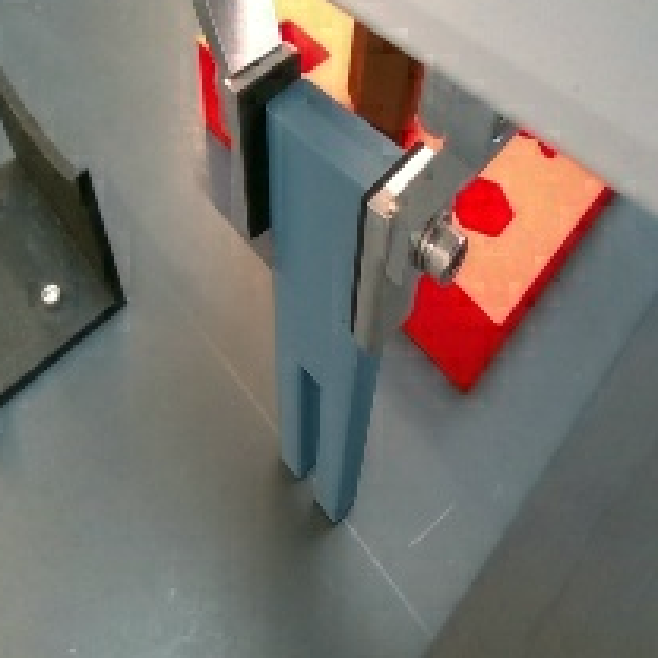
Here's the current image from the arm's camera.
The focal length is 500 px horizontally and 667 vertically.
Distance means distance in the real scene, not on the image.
[request] So how far is the spot at x=374, y=362 from the spot at x=267, y=30?
[reply] ~81 millimetres
[request] I'm wondering how far the spot at x=434, y=412 is from the spot at x=498, y=251.
[reply] roughly 71 millimetres
[request] Can you tell how far the spot at x=45, y=124 is from the camera?
[reply] The depth is 340 millimetres.
[request] Depth estimate for the spot at x=267, y=30, please.
[reply] The spot at x=267, y=30 sits about 130 millimetres away.
[request] Give the depth of the spot at x=308, y=400 relative to the camera.
[reply] 206 millimetres, roughly.
[request] At what distance from the camera does the spot at x=254, y=463 appear?
[reply] Its depth is about 246 millimetres.
[request] distance camera the spot at x=374, y=362
[reply] It's roughly 163 millimetres from the lens.
